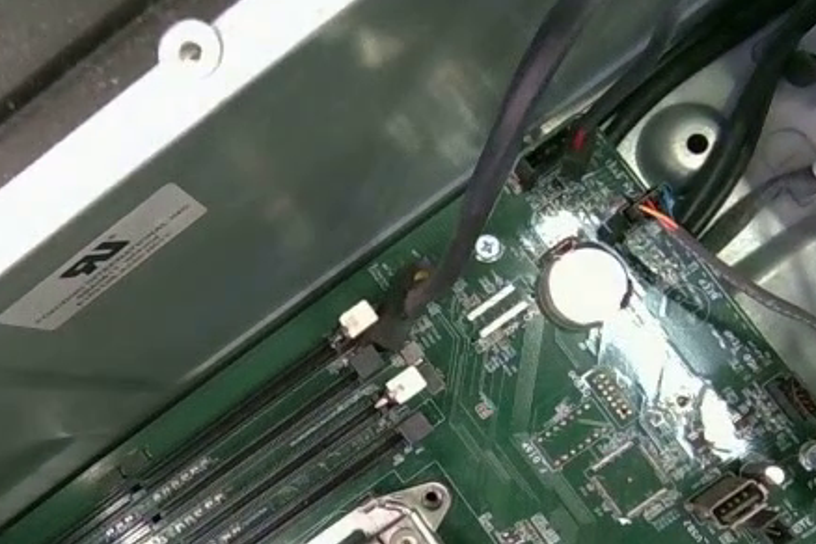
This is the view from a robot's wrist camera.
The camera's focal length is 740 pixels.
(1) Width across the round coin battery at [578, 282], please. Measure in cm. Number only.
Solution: 2.4
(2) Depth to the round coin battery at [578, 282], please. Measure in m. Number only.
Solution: 0.194
